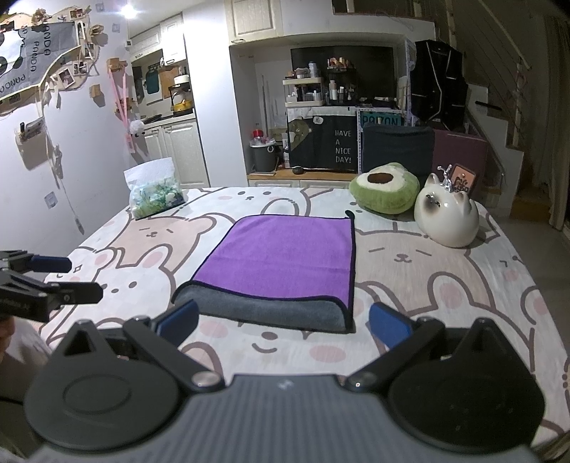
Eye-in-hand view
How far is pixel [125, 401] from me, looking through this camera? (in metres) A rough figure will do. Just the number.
0.04
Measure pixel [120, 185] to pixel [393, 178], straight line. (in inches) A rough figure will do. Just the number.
48
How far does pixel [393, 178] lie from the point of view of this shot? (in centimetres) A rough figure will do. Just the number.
60
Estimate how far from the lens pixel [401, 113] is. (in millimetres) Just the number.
1794
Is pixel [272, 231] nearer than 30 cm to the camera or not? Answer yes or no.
No.
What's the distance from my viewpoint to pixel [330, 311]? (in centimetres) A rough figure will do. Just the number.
38
